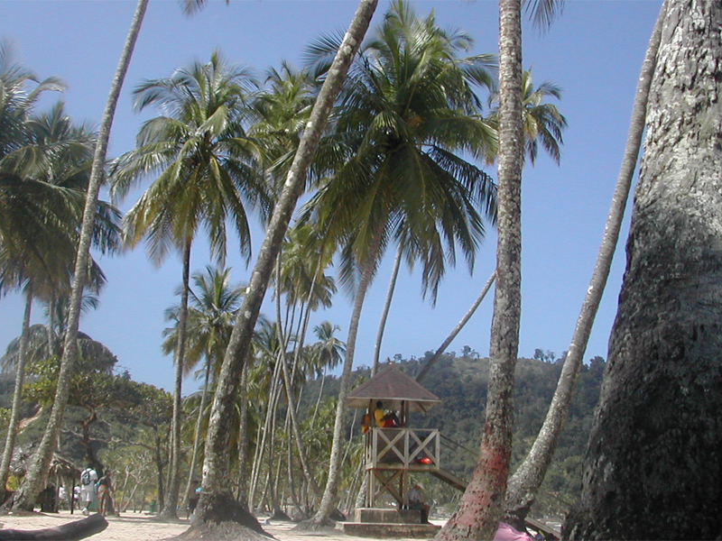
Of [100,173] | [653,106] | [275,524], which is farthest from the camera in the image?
[275,524]

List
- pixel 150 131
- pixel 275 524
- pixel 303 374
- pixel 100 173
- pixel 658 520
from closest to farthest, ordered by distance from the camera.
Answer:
pixel 658 520, pixel 100 173, pixel 150 131, pixel 275 524, pixel 303 374

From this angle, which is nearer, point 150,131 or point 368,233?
point 368,233

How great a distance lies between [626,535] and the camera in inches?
155

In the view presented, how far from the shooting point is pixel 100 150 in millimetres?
17317

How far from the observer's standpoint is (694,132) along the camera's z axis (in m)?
4.65

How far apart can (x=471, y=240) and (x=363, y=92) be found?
4.67 meters

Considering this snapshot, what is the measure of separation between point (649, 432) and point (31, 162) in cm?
1912

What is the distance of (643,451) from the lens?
4027 millimetres

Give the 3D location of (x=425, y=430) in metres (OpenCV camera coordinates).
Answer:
(1.53, 3.79, 17.87)

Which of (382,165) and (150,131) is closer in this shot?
(382,165)

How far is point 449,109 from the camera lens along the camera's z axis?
19.5m

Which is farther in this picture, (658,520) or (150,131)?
(150,131)

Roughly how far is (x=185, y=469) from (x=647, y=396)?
184 ft

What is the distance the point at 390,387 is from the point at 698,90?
14.7m

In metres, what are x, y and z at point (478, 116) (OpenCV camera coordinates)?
(3.31, -4.33, 21.27)

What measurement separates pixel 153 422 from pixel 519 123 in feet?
95.5

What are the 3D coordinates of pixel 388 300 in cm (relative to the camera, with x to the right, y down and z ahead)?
(93, 102, 2562)

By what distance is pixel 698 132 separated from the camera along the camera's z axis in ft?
15.2

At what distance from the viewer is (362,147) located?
1803 centimetres

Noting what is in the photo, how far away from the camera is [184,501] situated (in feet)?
144

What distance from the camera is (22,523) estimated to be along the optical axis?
45.5 feet

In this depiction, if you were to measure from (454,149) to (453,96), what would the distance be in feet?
6.11
